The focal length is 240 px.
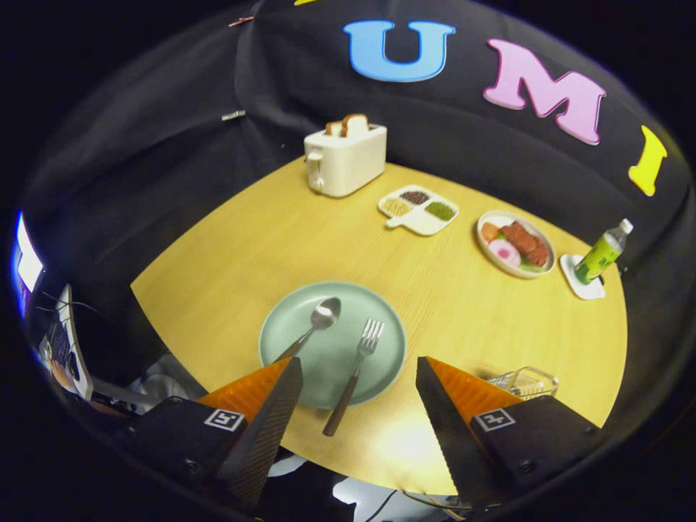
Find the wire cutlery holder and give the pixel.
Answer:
(524, 380)

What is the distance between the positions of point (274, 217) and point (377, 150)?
1.086ft

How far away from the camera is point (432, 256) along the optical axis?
43.3 cm

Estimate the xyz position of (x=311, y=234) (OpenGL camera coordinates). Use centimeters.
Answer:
(-7.6, 6.3, -48.8)

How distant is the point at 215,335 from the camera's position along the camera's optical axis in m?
0.329

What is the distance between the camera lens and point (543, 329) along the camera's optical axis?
0.297 metres

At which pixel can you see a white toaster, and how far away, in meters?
(345, 159), 0.490 meters

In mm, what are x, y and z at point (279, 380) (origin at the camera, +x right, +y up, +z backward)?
(-38, -73, -109)

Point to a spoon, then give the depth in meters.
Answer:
(316, 325), 0.327 meters

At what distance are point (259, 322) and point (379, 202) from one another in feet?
1.298

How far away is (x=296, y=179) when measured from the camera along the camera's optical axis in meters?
0.678

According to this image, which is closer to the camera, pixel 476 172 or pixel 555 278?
pixel 555 278

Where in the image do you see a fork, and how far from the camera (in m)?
(359, 362), 0.289 m

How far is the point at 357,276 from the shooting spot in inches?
15.99

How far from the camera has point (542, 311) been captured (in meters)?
0.324

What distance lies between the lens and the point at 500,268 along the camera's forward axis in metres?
0.403

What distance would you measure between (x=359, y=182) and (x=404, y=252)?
26.9 centimetres

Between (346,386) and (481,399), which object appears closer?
(481,399)

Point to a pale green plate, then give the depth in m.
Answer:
(322, 359), 0.295 m

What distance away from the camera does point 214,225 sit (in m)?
0.532

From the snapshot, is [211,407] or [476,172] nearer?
[211,407]

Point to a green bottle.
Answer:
(601, 254)

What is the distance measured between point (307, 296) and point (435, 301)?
0.205 meters
